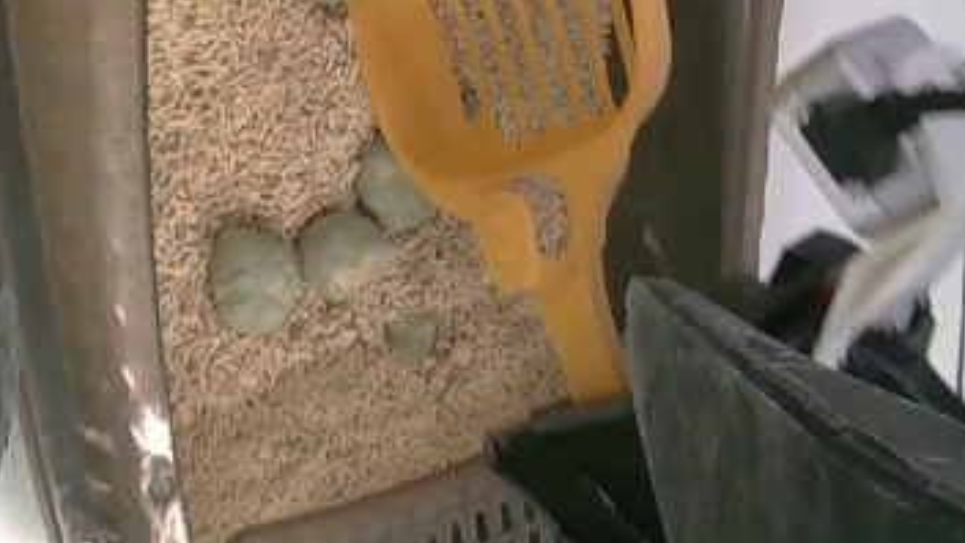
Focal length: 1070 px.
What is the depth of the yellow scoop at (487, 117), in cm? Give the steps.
Actual size ~ 8.9 cm
Endpoints: (390, 146), (669, 64)
Size in the image = sqrt((669 - 390)**2 + (146 - 64)**2) = 291 px
Distance = focal length * actual size / size in the image = 1070 * 8.9 / 291 = 32.7 cm
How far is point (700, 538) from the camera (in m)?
0.12
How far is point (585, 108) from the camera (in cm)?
31.1
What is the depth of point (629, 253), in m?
0.43
